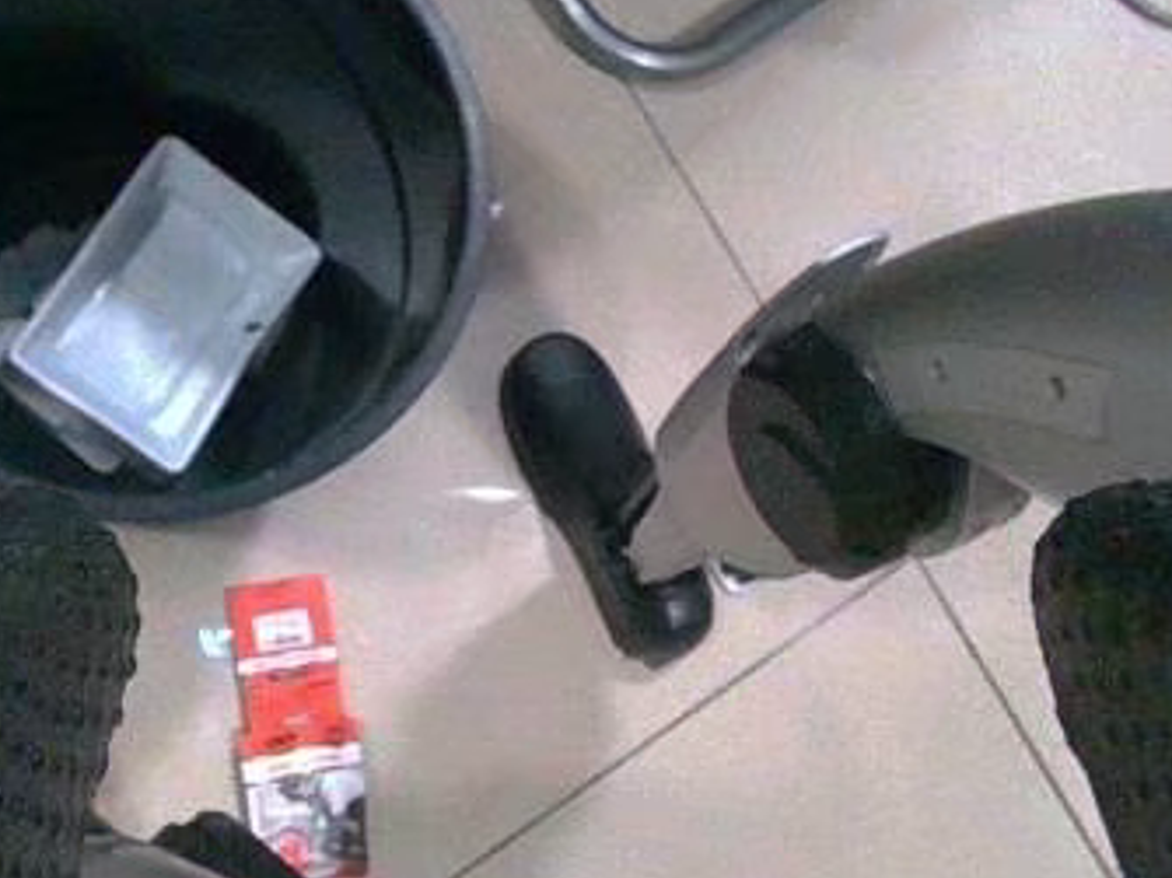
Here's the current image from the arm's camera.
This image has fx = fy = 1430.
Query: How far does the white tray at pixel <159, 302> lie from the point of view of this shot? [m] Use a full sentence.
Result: In camera coordinates, the white tray at pixel <159, 302> has a depth of 0.69 meters.
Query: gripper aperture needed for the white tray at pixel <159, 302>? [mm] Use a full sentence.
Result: The white tray at pixel <159, 302> is roughly 95 millimeters across.
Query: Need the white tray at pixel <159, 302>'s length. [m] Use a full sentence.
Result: Measured along its longest side, the white tray at pixel <159, 302> is about 0.14 meters.
